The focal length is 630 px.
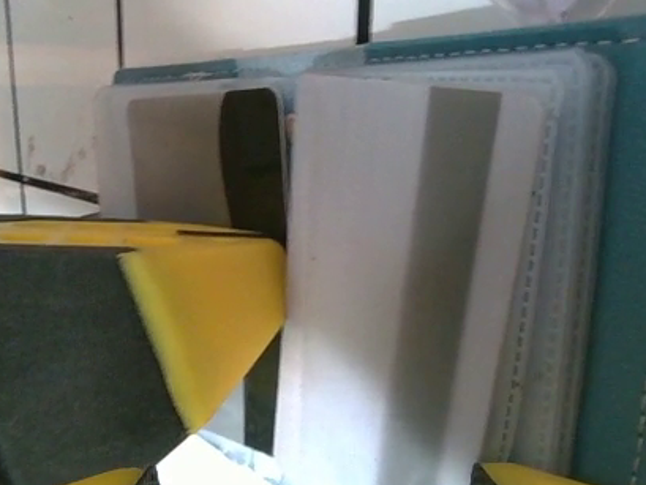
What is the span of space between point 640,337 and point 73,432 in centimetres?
8.6

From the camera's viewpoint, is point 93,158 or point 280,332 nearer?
point 280,332

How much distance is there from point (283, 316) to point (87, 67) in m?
0.132

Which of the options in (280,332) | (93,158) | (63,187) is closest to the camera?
(280,332)

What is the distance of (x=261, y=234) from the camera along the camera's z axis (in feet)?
0.427

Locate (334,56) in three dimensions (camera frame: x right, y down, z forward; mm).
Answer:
(2, -36, 123)

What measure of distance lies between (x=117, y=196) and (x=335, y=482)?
3.98 inches

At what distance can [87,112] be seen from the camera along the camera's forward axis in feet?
0.695

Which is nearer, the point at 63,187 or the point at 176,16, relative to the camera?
the point at 176,16

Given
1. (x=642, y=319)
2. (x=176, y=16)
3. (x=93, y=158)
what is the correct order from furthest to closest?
(x=93, y=158) → (x=176, y=16) → (x=642, y=319)

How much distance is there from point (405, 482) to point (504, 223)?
0.048 m

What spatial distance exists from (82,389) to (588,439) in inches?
3.06

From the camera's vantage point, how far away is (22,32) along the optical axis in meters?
0.245

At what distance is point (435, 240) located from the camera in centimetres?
9.2

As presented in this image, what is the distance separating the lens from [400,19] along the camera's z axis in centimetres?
11.3

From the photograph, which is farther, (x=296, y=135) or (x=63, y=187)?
(x=63, y=187)

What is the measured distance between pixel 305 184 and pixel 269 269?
2.0 cm

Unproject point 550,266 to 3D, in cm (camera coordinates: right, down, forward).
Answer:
(3.0, 0.3, 8.4)

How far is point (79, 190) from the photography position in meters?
0.225

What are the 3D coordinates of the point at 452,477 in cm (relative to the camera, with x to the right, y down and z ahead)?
(2.0, 3.6, 9.5)

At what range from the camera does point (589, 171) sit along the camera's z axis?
80 millimetres

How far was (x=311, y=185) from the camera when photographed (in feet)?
0.366

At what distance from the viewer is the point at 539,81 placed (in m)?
0.082
